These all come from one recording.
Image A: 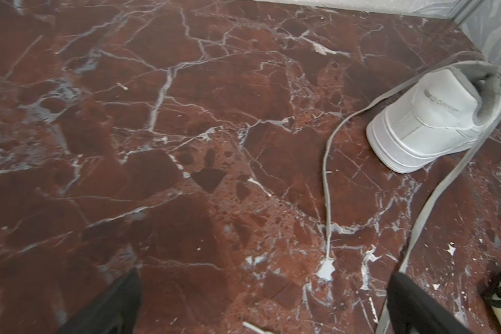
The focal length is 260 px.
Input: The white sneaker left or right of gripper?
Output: right
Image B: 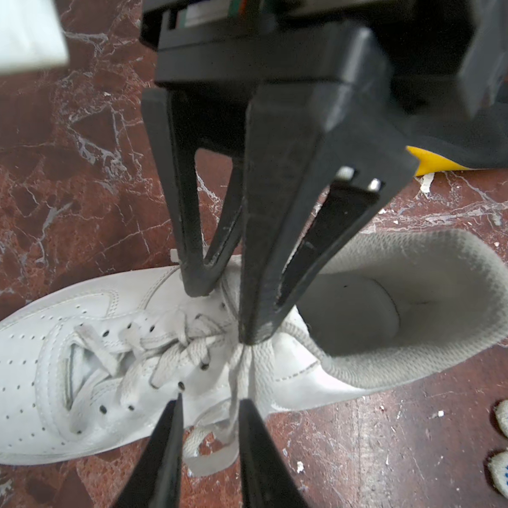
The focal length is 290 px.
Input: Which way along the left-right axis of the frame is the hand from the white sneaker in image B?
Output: right
